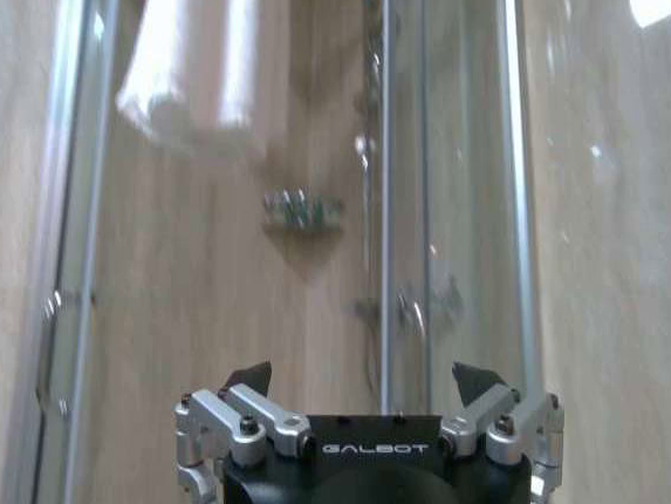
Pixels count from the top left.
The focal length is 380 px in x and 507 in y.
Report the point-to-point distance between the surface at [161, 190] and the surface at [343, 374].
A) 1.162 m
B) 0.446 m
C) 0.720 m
C
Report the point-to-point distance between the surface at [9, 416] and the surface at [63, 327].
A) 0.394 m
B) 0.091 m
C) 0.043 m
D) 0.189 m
A
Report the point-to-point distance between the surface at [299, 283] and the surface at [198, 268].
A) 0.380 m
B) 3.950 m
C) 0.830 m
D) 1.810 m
A
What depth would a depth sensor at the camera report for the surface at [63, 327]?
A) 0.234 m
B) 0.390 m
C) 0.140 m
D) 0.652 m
D
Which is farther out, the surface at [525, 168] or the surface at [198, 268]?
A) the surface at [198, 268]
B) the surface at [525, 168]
A
